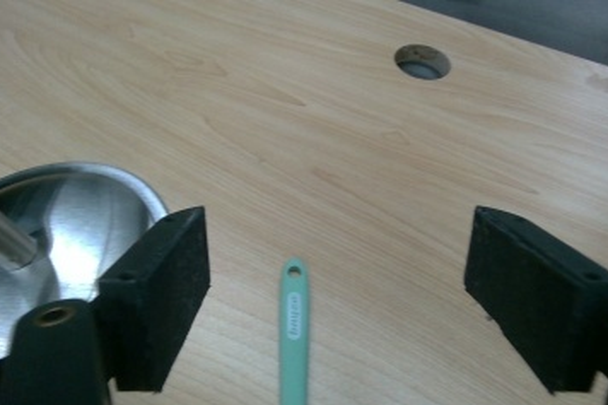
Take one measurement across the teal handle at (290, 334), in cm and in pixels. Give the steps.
Physical size ~ 1.4 cm
Edges: (280, 334), (308, 334)
Apparent size = 308 - 280 = 28 px
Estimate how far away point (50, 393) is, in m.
0.047
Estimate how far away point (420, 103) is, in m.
0.294
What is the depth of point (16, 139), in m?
0.256
